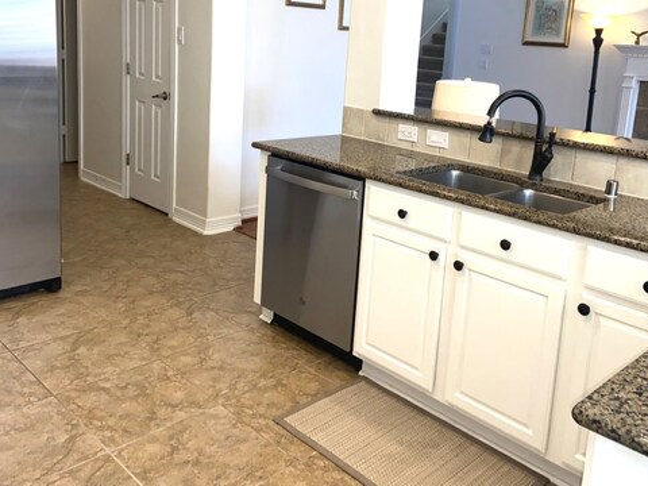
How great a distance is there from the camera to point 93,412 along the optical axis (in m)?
2.74

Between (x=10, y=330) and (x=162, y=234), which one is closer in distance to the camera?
(x=10, y=330)

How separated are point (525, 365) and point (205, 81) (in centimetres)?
318

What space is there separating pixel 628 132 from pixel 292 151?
15.0 ft

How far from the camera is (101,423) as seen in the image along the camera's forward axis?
2667 mm

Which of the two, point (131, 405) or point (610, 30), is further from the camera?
point (610, 30)

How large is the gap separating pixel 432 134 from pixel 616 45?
3983mm

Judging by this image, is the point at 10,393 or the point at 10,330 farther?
the point at 10,330

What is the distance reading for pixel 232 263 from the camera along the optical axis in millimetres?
4503

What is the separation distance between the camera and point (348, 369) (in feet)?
10.6

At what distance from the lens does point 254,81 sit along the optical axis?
17.5 feet

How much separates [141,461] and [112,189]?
3980 mm

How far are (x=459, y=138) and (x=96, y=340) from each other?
6.04 feet

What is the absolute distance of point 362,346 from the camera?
120 inches

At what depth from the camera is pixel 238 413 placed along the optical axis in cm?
280

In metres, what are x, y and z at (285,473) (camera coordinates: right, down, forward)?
(-0.13, 0.76, 2.45)

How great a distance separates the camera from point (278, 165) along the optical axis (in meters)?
3.27

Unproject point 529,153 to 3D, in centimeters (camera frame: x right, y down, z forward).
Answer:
(81, -35, 292)

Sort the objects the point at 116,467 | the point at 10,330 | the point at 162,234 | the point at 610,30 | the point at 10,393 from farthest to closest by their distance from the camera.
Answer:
the point at 610,30 → the point at 162,234 → the point at 10,330 → the point at 10,393 → the point at 116,467

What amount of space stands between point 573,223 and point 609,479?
1.25 meters

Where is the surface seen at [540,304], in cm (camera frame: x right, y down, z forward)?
(69, 19, 236)

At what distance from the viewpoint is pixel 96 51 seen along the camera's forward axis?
6.04 metres

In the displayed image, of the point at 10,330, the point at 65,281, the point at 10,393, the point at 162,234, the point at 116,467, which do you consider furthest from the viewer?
the point at 162,234
